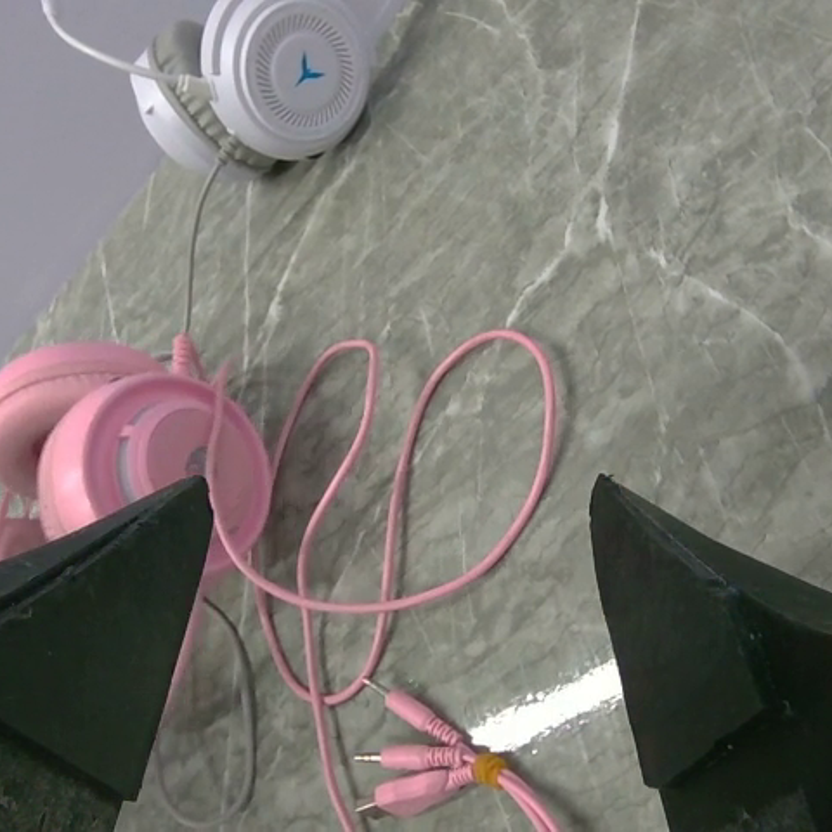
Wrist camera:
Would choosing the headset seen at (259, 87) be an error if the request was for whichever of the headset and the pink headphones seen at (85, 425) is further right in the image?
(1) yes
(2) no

(2)

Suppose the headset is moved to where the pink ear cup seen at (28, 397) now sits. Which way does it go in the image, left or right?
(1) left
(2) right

(1)

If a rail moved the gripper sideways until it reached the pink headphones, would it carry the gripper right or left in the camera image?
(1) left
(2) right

(1)

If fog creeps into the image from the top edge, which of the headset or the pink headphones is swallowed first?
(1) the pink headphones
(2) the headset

(2)

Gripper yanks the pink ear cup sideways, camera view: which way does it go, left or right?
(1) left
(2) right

(2)

